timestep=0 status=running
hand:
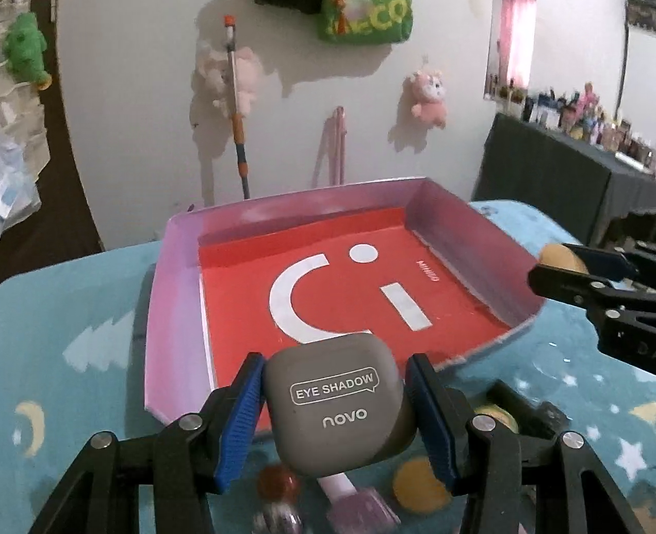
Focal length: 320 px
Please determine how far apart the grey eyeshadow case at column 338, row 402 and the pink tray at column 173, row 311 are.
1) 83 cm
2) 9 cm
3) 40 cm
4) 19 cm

4)

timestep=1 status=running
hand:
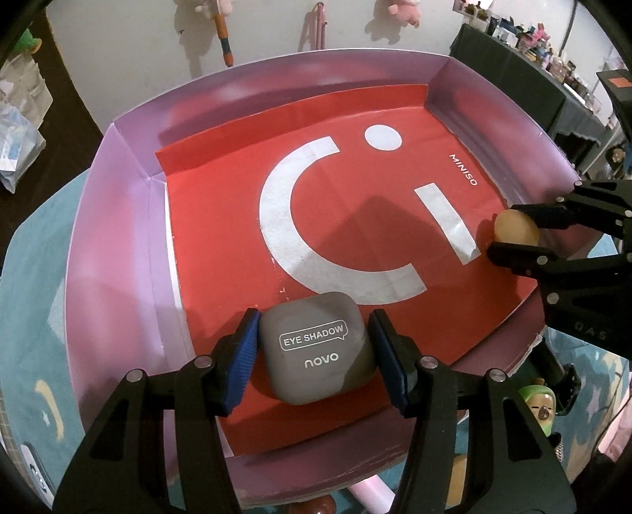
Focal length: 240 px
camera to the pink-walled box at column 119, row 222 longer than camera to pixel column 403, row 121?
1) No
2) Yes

1)

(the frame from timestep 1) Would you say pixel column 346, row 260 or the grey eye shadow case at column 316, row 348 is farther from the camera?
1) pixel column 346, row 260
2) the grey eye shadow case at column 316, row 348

1)

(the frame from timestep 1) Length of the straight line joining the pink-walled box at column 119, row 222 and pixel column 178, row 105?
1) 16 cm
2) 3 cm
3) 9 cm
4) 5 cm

3)

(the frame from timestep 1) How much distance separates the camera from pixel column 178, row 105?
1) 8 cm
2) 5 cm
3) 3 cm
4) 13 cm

4)

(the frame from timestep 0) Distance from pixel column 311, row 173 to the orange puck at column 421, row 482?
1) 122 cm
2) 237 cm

1)

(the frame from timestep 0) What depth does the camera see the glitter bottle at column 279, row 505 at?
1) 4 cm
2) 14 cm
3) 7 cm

2)

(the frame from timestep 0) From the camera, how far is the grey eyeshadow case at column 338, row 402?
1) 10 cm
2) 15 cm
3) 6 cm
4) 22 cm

1)

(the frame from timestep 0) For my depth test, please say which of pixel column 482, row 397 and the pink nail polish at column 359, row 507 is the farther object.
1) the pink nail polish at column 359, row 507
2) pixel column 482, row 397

2)

